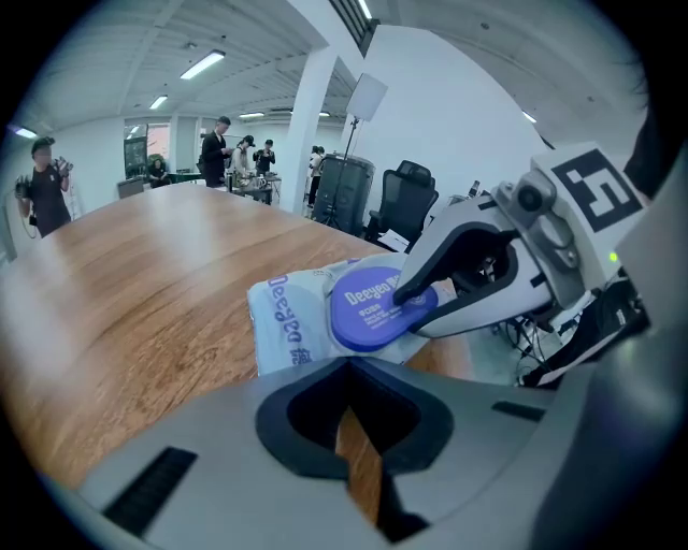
the depth at the point at 268,378? No need to be exact.
77 millimetres.

How much farther off is the point at 378,154 than the point at 288,147? No need to be exact.
409 millimetres.

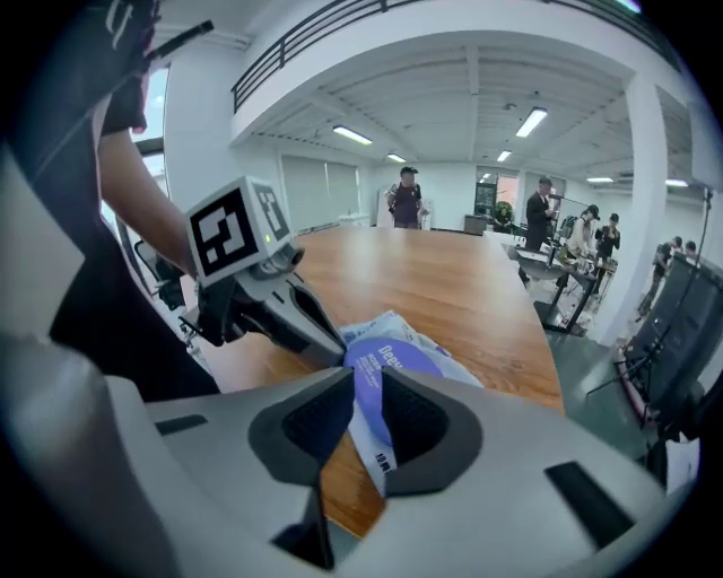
the depth at the point at 263,183? No need to be exact.
125 millimetres.

